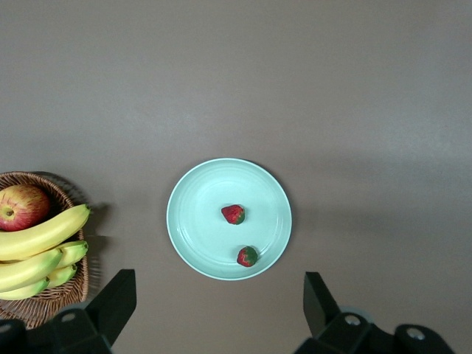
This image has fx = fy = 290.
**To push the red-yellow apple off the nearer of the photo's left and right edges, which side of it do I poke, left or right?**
Right.

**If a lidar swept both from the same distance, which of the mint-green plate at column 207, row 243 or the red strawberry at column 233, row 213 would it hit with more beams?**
The mint-green plate.

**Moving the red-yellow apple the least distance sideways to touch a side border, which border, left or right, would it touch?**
Left.

